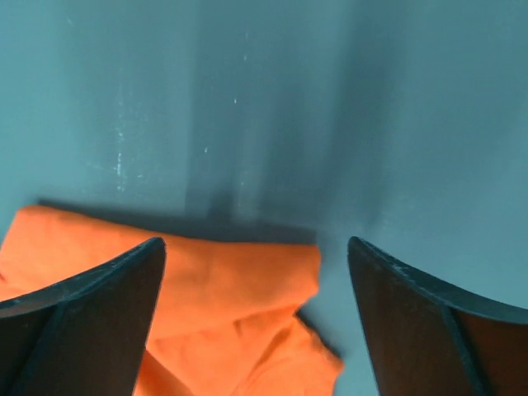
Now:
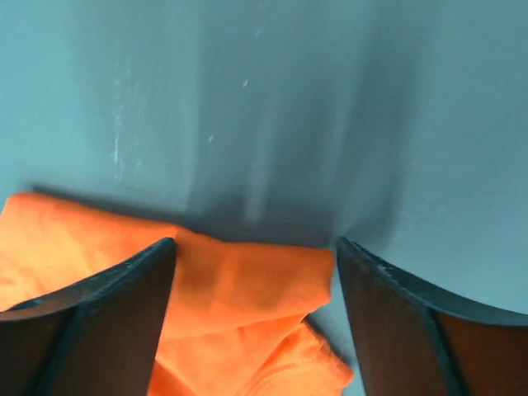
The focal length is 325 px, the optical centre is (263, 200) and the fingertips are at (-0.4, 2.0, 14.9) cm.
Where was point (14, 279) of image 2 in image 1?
[22, 287]
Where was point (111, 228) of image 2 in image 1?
[113, 237]
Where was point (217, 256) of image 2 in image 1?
[215, 257]
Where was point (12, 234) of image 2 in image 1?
[19, 246]
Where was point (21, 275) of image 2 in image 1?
[29, 283]
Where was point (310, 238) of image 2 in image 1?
[300, 237]
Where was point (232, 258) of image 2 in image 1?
[229, 258]
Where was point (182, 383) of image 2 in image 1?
[181, 382]
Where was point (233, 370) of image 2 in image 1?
[231, 367]
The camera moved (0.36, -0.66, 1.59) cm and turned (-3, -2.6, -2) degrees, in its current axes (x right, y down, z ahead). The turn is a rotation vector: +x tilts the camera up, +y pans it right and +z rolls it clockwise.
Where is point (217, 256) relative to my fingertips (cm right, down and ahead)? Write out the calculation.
Match in image 1: (215, 257)
Lens distortion: small
Corrected for the turn = (215, 257) rotated by (3, 2.6, 2) degrees = (229, 238)
Shift in y = 238 − 256 = -18 px
Pixels from centre = 238 − 200 = 38 px
Depth = (focal length × move down − pixels from centre × move ahead) / shift = (325 × (-0.66) − 38 × 1.59) / (-18) = (-214.5 − 60.42) / (-18) = -274.92 / (-18) = 15.3 cm
Right of the camera = (x − centre x) × depth / focal length = (217 − 263) × 15.3 / 325 = -2.2 cm
Down from the camera = (y − centre y) × depth / focal length = (256 − 200) × 15.3 / 325 = 2.6 cm
From the fingertips = (right, down, depth) − fingertips = (-2.2, 2.6, 15.3) − (-0.4, 2.0, 14.9) = (-1.8, 0.6, 0.4) cm
Between the fingers? yes
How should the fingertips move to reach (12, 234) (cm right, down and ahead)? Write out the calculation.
Match in image 1: (19, 246)
Lens distortion: small
Corrected for the turn = (19, 246) rotated by (3, 2.6, 2) degrees = (41, 220)
Shift in x = 41 − 12 = 29 px
Pixels from centre = 41 − 263 = -222 px
Depth = (focal length × move right − pixels from centre × move ahead) / shift = (325 × 0.36 − (-222) × 1.59) / 29 = (117 − (-352.98)) / 29 = 469.98 / 29 = 16.2 cm
Right of the camera ≈ -12.7 cm
Down from the camera ≈ 1.7 cm
From the fingertips = (right, down, depth) − fingertips = (-12.7, 1.7, 16.2) − (-0.4, 2.0, 14.9) = (-12.3, -0.3, 1.3) cm
Between the fingers? no
